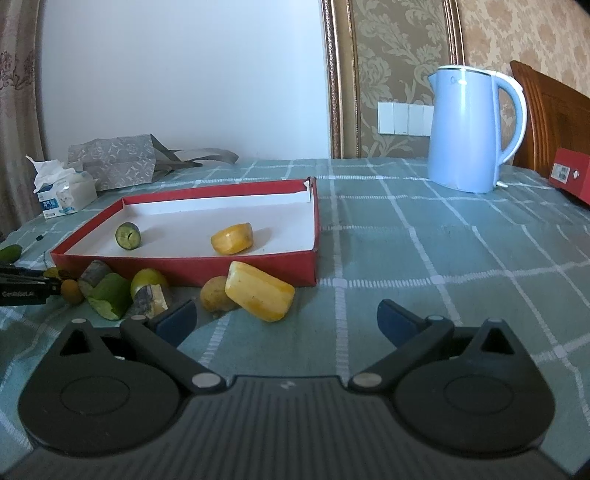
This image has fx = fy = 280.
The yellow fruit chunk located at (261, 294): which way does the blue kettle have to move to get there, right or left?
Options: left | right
left

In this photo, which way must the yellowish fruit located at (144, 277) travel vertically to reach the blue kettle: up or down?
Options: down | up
up

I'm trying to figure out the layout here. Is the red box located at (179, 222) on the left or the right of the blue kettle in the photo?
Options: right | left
left

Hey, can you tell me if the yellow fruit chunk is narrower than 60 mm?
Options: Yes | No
Yes

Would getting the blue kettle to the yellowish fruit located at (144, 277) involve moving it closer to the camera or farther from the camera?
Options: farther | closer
closer

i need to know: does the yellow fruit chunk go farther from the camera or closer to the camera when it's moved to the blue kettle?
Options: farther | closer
farther

